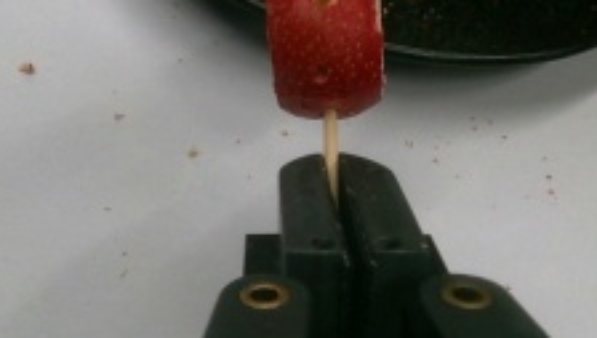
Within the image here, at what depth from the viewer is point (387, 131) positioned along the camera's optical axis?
17.4 centimetres

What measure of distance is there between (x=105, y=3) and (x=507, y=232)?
14.2cm

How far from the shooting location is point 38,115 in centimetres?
15.7

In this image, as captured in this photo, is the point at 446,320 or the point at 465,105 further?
the point at 465,105

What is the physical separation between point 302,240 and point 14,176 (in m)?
0.099

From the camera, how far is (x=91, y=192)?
0.479 ft

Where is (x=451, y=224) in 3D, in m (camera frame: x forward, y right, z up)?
(0.159, 0.041, -0.015)

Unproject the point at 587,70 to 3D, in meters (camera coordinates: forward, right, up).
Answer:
(0.205, 0.100, 0.034)

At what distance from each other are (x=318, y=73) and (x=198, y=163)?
0.257 ft

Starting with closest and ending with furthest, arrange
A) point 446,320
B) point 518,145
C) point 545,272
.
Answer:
point 446,320 < point 545,272 < point 518,145

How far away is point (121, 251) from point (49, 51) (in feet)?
0.235

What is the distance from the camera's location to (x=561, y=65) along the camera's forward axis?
20.5 cm

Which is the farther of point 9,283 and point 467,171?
point 467,171

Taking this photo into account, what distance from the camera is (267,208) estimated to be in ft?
0.499

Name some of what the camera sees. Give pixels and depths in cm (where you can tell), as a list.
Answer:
- skewer (326, 137)
- threaded chunk (321, 33): 8.3 cm

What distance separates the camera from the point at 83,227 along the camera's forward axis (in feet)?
0.459

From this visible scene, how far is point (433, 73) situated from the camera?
0.630ft

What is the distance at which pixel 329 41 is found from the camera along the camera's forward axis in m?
0.083
